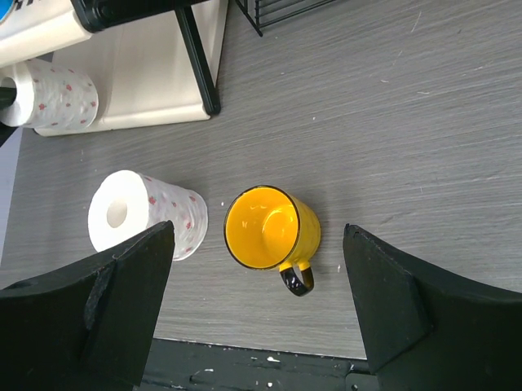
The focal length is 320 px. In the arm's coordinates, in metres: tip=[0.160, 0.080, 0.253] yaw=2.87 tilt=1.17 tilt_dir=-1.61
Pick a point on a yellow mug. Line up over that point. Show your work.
Yellow mug: at (272, 231)
Where the gripper would land: (360, 256)
Offset right in the image ≈ -0.103 m
Offset up in the image ≈ 0.030 m
Image right, in the arm's axes = (cos(yaw), sin(yaw)) = (cos(2.87), sin(2.87)) = (-0.963, 0.268)
Image up, in the arm's axes = (-sin(yaw), cos(yaw)) = (-0.268, -0.963)
Move = offset right × image right + offset up × image up = -0.103 × (-0.963, 0.268) + 0.030 × (-0.268, -0.963) = (0.091, -0.056) m
Goal = tip + move = (0.160, 0.080) + (0.091, -0.056) = (0.251, 0.024) m
Length of the move = √(0.091² + (-0.056)²) = 0.107 m
Lined up to begin with (within 0.02 m)? 0.107 ≥ 0.02, so no
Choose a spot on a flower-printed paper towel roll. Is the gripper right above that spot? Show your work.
Flower-printed paper towel roll: at (131, 201)
Where the gripper would land: (360, 256)
Offset right in the image ≈ -0.237 m
Offset up in the image ≈ 0.062 m
Image right, in the arm's axes = (cos(yaw), sin(yaw)) = (cos(2.87), sin(2.87)) = (-0.963, 0.268)
Image up, in the arm's axes = (-sin(yaw), cos(yaw)) = (-0.268, -0.963)
Move = offset right × image right + offset up × image up = -0.237 × (-0.963, 0.268) + 0.062 × (-0.268, -0.963) = (0.212, -0.123) m
Goal = tip + move = (0.160, 0.080) + (0.212, -0.123) = (0.372, -0.043) m
Length of the move = √(0.212² + (-0.123)²) = 0.245 m
Lined up (within 0.02 m)? 0.245 ≥ 0.02, so no
